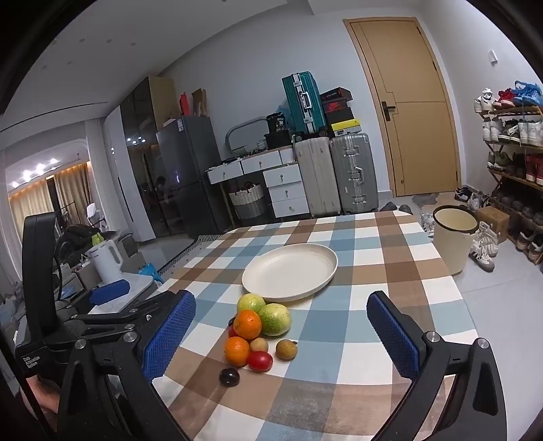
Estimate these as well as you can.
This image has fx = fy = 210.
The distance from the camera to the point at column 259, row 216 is 84.9 inches.
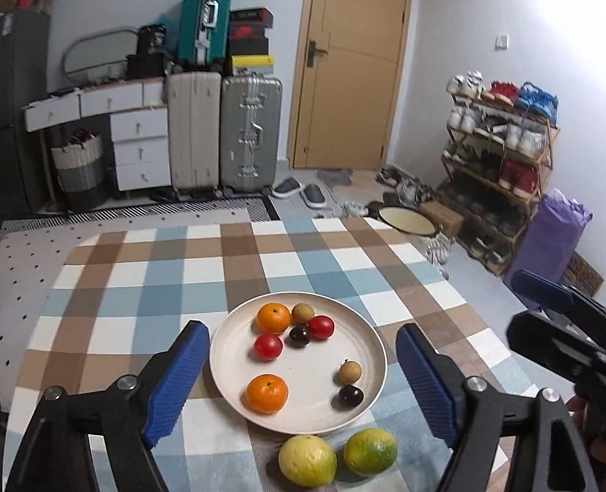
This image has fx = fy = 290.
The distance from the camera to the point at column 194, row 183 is 64.4 inches.
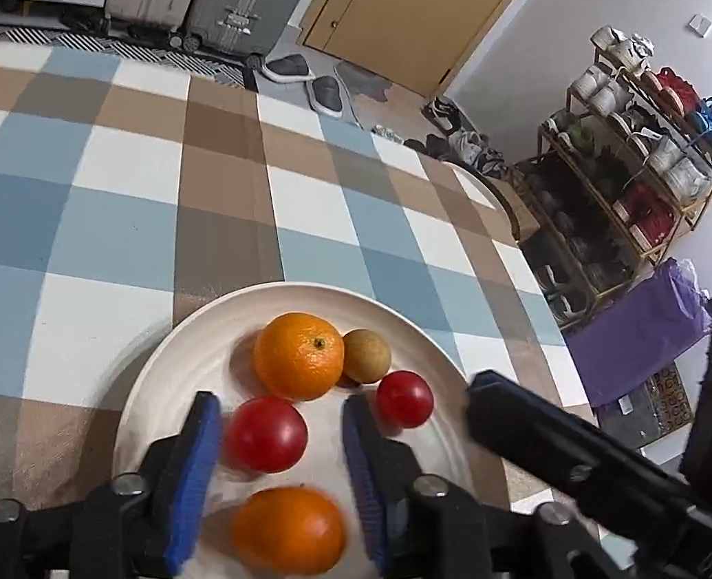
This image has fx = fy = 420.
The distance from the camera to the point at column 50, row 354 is 5.6 inches.
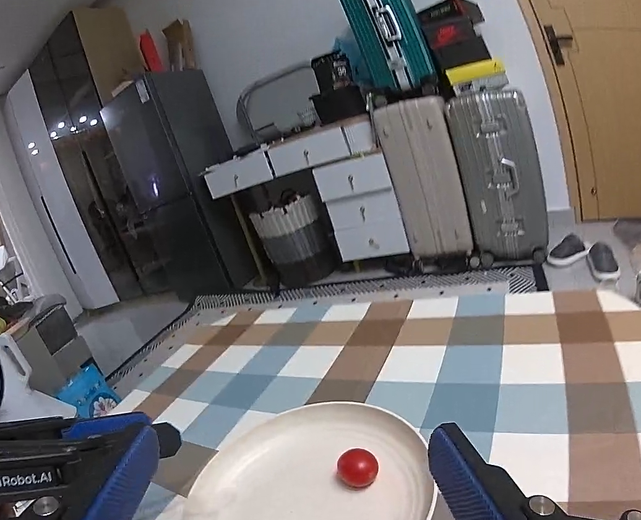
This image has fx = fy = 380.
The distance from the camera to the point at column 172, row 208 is 84.6 inches.
